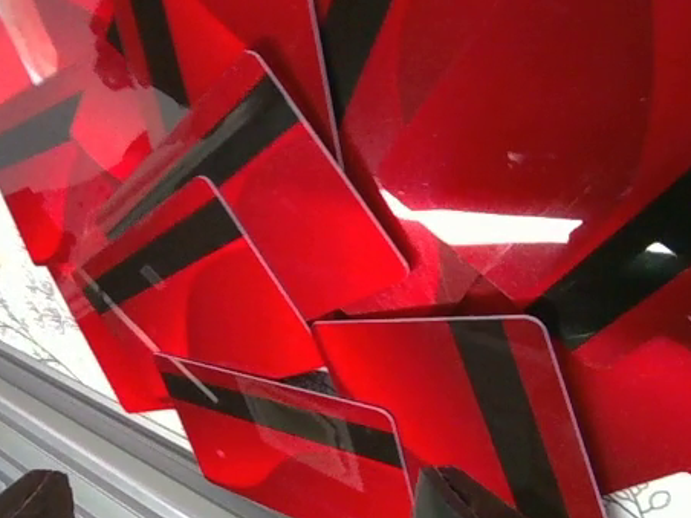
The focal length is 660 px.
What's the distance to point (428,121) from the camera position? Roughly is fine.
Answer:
12 cm
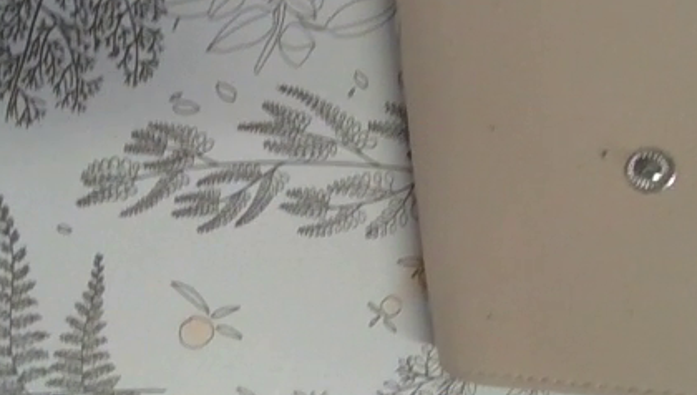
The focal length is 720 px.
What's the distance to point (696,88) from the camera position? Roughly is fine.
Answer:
14 cm
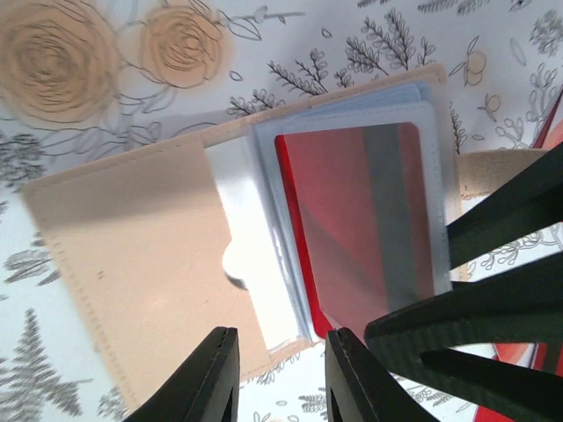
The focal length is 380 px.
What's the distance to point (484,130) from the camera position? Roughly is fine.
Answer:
17 cm
